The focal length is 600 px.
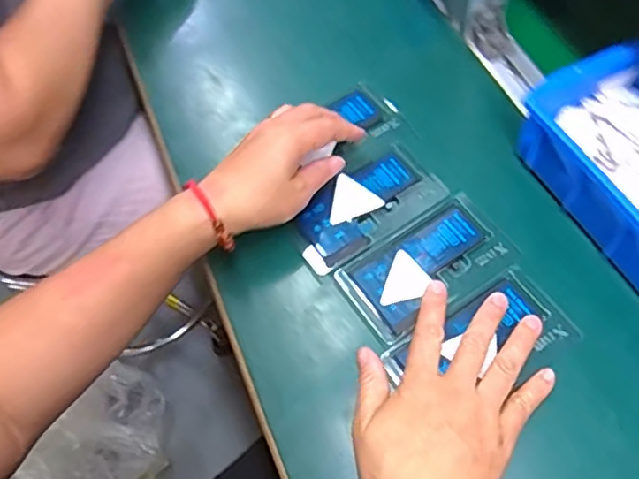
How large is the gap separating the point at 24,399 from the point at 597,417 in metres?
0.38

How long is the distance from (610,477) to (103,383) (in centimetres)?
88.5

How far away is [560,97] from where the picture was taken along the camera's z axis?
46.1 cm

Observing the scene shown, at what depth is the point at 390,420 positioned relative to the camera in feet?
1.20

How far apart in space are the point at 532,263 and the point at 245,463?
13.57 inches

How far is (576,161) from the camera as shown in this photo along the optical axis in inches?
16.62

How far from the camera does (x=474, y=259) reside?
443 mm

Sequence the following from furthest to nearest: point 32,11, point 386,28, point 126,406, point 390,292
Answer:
point 126,406 > point 386,28 > point 32,11 > point 390,292

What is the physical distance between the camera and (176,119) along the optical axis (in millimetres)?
538

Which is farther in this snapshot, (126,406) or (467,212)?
(126,406)

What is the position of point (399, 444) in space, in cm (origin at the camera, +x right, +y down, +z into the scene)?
(4.8, 12.1, 35.2)

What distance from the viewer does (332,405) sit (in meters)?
0.41

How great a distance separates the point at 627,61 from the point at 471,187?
0.509 feet

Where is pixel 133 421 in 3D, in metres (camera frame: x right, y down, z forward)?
(-0.310, 0.305, 1.017)

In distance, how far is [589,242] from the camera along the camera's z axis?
450 mm

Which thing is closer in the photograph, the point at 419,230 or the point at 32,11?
the point at 419,230

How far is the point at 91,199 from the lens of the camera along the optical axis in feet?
2.29

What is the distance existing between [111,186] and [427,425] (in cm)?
49.2

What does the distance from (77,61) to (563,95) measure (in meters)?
0.40

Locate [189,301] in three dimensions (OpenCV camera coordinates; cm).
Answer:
(-23.7, 11.5, 111.4)

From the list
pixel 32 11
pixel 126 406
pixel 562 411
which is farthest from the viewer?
pixel 126 406

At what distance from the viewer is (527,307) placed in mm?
421

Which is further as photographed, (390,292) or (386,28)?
(386,28)
